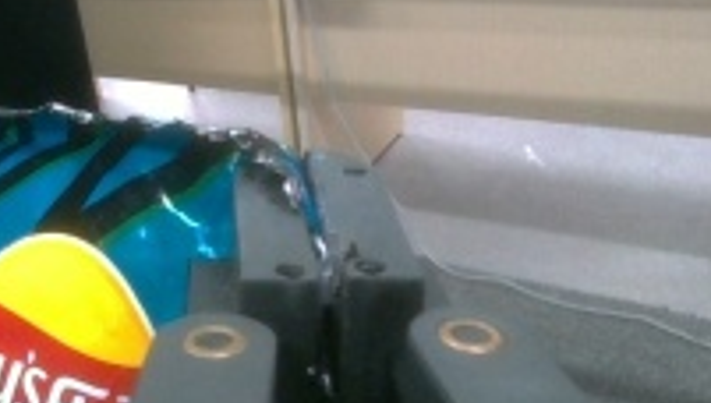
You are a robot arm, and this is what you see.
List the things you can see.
I can see two grey gripper fingers, a blue bag with a yellow and red logo, a thin pale cord, a grey surface and beige panels.
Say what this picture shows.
A gripper's two grey fingers are closed on the edge of a shiny blue snack bag with a yellow and red logo.
In this picture, how far from the camera is point [585, 252]? Reply in plain English.
It's about 1.73 meters away.
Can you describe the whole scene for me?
My two grey gripper fingers are in the foreground, pinching the crimped edge of a shiny blue bag that has dark stripes and a yellow and red logo. Behind them is a grey surface with a thin pale cord running across it. Beige panels and a pale area fill the background.
Could you estimate how far the chip bag at [51, 323] is from the camera? Reply in plain English.
Roughly 0.13 meters from the viewpoint.
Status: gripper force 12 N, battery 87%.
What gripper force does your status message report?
The gripper force is reported as 12 N.
